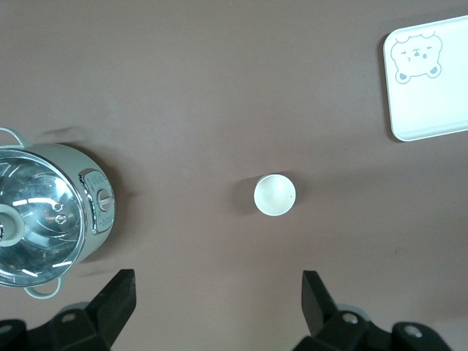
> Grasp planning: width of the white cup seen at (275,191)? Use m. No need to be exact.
Something like 0.08 m.
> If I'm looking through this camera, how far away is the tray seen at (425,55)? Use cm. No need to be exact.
It's 56 cm away.
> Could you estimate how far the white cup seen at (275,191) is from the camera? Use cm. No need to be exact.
It's about 60 cm away.
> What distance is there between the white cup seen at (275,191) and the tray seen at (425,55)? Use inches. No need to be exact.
They're about 16 in apart.
